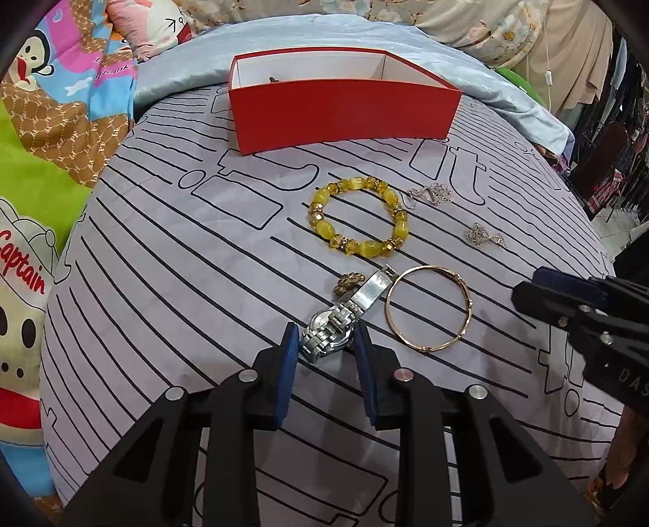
Depth estimate for the point at (296, 119), please. Measure in centimetres. Digits only.
18.7
What is the depth separation between the point at (450, 433) and the point at (258, 148), the farther of the two? Measure in centimetres. Digits only.
10.3
From the camera's point of view, how much farther is the point at (437, 199) than the point at (172, 275)? Measure in centimetres. Digits only.
4.7
Please tell me the depth of the point at (268, 360) as seen from the camera. Measure in centimetres. Digits only.
9.1
I'd like the distance from the camera to the point at (181, 393). Measure in centimetres. Digits only.
6.5
I'm wondering how far the point at (258, 148) is from the point at (172, 275). Measure in centimetres. Digits only.
13.3
how far between the point at (437, 199) and the point at (181, 393)
Measure in centimetres. Digits only.
21.1
